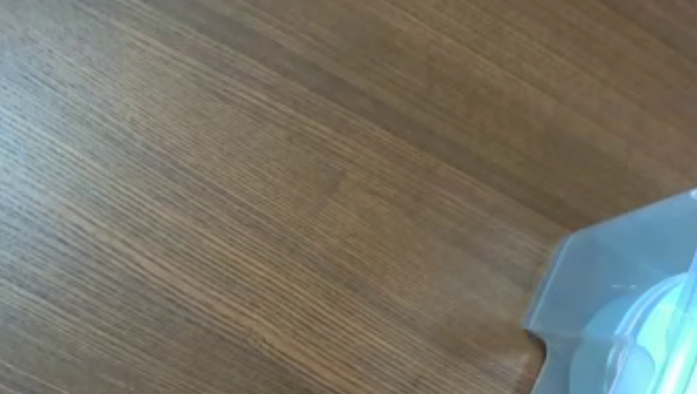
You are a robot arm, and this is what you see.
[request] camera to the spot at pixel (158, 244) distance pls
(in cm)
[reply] approximately 32.5 centimetres
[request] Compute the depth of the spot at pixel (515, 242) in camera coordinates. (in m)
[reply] approximately 0.380 metres
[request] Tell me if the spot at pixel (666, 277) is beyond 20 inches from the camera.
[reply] no
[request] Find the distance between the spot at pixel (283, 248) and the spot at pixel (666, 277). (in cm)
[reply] approximately 17.3 centimetres
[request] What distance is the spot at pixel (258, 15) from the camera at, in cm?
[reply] approximately 35.9 centimetres
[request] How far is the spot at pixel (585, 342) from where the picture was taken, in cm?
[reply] approximately 35.2 centimetres
